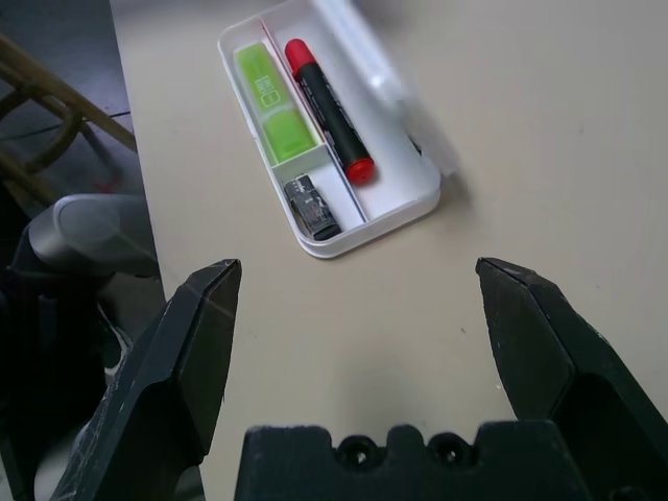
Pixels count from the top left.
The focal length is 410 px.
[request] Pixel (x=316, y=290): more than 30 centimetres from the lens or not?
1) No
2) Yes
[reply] 1)
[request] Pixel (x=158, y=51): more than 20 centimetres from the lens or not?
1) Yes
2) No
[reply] 1)
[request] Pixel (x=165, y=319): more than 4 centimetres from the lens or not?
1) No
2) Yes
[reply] 2)
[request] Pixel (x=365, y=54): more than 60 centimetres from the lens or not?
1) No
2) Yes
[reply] 1)
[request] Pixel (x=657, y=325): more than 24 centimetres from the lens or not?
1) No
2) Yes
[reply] 1)
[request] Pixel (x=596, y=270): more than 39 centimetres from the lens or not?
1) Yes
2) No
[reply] 2)
